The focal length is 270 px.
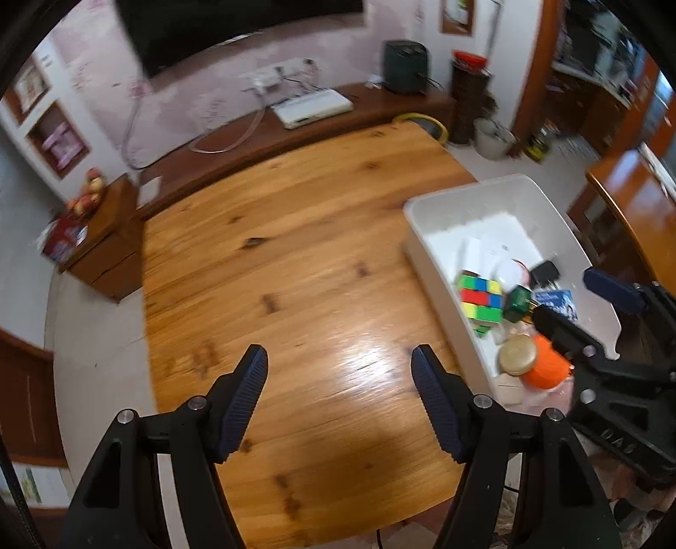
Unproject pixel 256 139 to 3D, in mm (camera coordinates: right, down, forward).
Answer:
(-361, -603, 1030)

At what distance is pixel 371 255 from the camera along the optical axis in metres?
0.377

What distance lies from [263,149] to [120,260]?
0.849 m

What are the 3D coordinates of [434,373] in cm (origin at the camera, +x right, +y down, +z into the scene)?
(3.7, 3.8, 9.1)

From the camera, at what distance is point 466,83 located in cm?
101.7

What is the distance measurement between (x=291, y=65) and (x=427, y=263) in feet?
4.319

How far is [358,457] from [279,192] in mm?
431

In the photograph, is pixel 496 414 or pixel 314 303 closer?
pixel 496 414

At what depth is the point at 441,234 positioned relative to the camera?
1.246 feet

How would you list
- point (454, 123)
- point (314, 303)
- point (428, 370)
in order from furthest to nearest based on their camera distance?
point (454, 123) > point (314, 303) > point (428, 370)

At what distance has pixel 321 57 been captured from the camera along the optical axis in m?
1.030

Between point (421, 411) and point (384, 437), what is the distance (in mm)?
53

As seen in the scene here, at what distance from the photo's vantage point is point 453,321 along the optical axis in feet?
0.884

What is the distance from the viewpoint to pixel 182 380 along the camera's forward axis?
0.311 m

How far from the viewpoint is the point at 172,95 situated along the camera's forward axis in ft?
2.861

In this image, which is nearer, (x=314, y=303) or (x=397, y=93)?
(x=314, y=303)

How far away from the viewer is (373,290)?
35.1cm

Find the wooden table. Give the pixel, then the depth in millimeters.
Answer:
(292, 234), 406 millimeters
